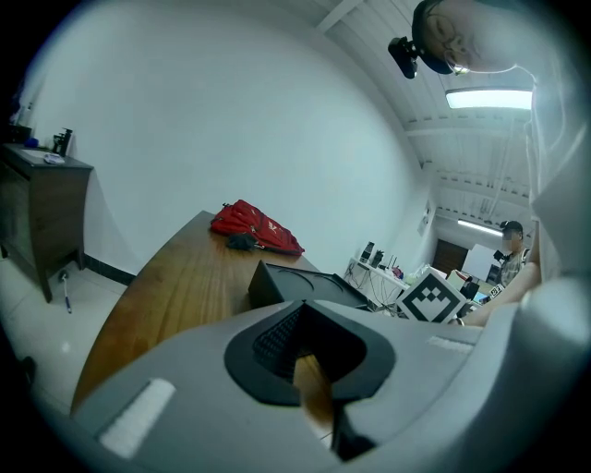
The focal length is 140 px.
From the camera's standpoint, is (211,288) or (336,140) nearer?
(211,288)

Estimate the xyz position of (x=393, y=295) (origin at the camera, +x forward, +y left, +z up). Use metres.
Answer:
(2.534, -2.072, -1.294)

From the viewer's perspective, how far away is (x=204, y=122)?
1.988ft

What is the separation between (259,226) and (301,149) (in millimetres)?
689

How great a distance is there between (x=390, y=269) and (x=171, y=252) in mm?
1998

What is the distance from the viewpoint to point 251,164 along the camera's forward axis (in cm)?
82.6

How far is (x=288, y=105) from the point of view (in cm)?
77.9

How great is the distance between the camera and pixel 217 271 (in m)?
0.303

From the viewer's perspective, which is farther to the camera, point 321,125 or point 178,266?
point 321,125

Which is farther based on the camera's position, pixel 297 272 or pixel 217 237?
pixel 217 237

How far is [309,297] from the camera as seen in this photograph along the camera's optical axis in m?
0.236

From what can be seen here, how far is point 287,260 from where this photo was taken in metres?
0.616

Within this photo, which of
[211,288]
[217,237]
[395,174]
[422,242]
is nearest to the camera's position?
[211,288]

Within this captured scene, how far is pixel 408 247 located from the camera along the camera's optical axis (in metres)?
1.977

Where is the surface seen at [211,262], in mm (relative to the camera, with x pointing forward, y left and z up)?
(320, 222, -70)

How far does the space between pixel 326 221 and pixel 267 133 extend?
85.2 cm

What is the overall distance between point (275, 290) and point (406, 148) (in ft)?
8.467

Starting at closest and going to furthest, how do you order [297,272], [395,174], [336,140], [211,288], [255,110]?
[211,288] → [297,272] → [255,110] → [336,140] → [395,174]

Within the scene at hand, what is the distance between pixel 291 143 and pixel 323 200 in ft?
1.711

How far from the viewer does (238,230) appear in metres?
0.557

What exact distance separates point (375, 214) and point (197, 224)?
1767 mm

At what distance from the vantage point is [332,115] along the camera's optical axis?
945 mm

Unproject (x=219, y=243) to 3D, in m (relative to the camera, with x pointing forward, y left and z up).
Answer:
(0.456, 0.278, -0.028)
